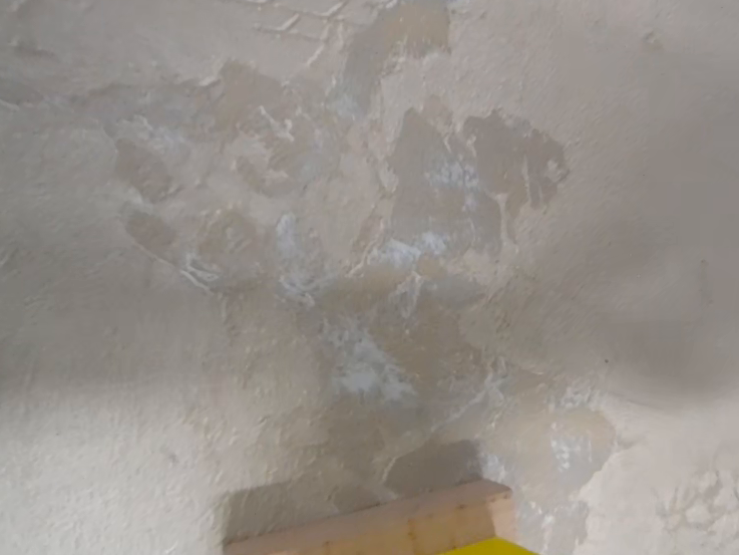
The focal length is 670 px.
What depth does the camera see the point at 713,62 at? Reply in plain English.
That's 24.0 cm.

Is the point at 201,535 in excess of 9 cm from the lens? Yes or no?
yes

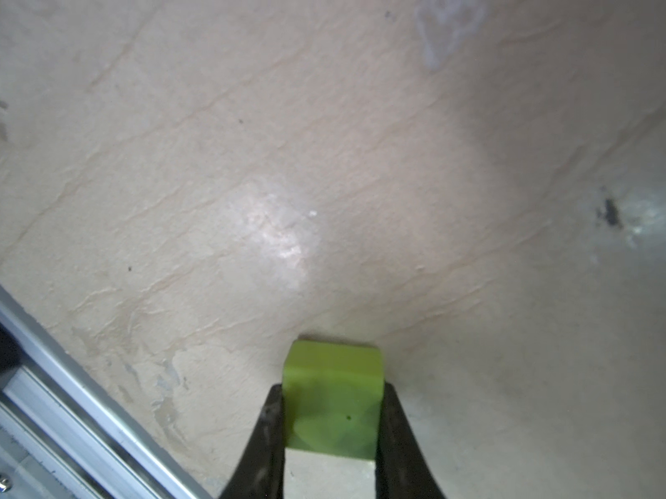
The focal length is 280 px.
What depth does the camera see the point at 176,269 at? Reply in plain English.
That's 10.1 cm.

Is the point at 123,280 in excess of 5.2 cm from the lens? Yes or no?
yes

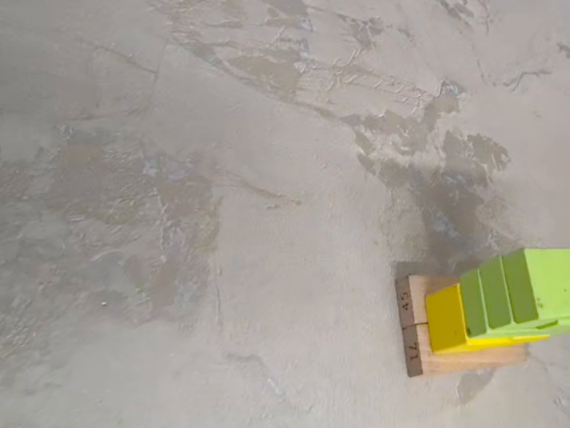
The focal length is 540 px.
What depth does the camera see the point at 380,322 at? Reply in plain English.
That's 29.0 cm.

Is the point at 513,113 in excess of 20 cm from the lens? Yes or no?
yes

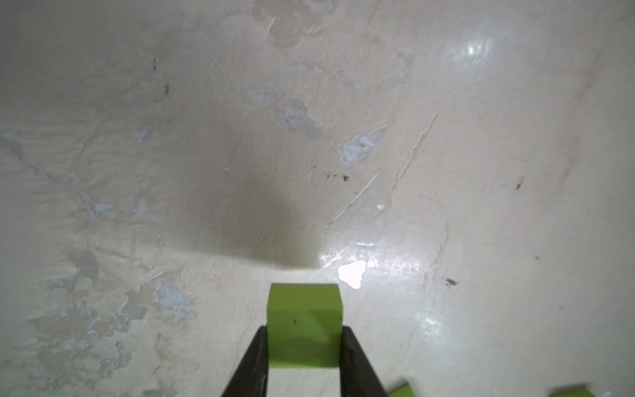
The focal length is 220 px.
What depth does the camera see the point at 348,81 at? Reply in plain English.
That's 11.1 cm.

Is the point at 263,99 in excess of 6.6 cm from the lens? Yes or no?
yes

